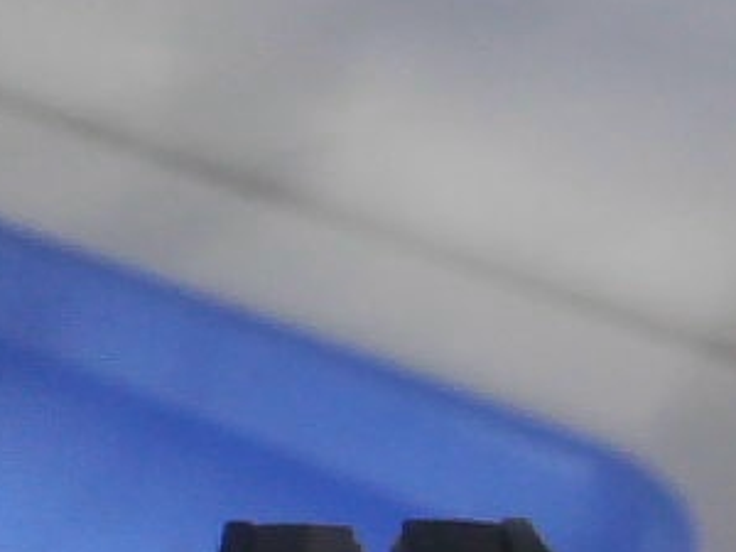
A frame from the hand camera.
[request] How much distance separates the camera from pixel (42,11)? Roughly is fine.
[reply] 0.58 m
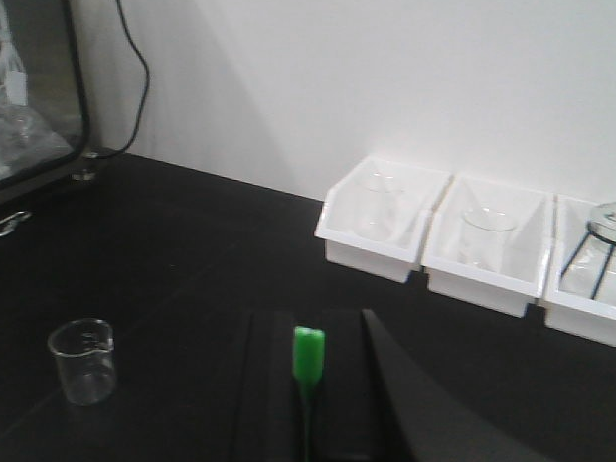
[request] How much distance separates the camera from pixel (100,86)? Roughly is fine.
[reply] 1.10 m
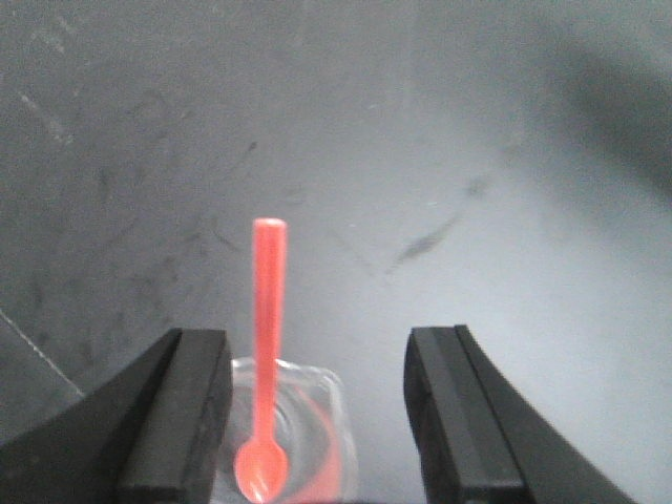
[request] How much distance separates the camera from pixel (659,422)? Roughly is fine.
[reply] 0.25 m
